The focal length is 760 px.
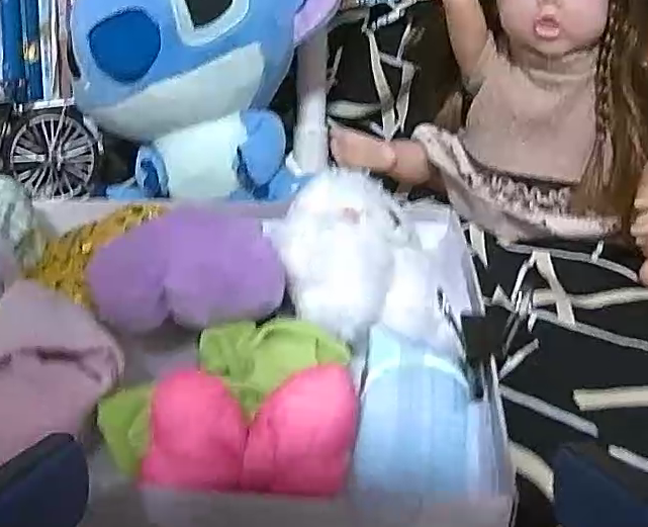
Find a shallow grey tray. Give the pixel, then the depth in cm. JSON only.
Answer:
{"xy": [294, 526], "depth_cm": 21.0}

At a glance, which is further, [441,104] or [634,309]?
[441,104]

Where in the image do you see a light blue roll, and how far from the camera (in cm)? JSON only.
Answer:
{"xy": [417, 427], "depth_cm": 26.1}

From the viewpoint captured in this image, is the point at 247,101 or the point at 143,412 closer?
the point at 143,412

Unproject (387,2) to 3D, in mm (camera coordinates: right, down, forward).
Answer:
(44, -180, 497)

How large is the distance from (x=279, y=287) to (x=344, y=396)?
7.4 centimetres

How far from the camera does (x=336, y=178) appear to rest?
315 millimetres

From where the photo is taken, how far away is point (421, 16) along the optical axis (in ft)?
1.631

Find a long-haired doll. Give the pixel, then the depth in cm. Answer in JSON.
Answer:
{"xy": [547, 82], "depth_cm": 42.9}

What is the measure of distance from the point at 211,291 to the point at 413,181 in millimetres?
256

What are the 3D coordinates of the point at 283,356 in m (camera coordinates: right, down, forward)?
(-0.013, 0.031, 0.250)

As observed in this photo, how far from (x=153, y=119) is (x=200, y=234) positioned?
0.158 metres

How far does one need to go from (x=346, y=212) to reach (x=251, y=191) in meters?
0.144

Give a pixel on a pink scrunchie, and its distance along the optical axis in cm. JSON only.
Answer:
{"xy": [251, 430], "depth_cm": 21.8}

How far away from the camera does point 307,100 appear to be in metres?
0.518

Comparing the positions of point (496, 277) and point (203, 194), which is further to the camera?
point (203, 194)

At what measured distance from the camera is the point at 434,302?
0.322 m

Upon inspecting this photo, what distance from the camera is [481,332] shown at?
0.286 m

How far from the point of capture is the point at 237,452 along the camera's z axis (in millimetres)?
212

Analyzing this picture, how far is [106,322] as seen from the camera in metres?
0.285

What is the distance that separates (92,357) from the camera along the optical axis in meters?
0.244
